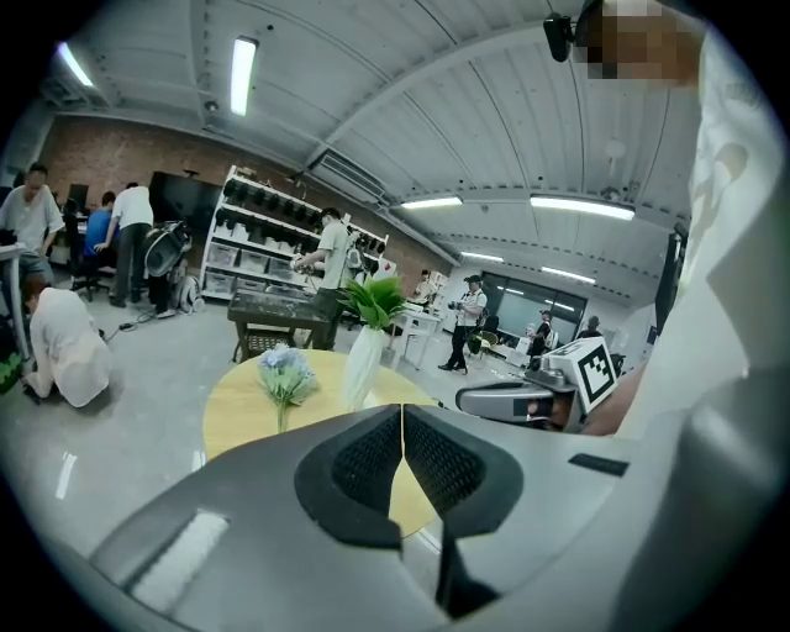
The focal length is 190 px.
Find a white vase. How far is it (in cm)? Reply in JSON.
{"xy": [363, 361], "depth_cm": 37.8}
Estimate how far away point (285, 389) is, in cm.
33.0
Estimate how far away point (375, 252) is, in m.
3.681
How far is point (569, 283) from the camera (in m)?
4.003
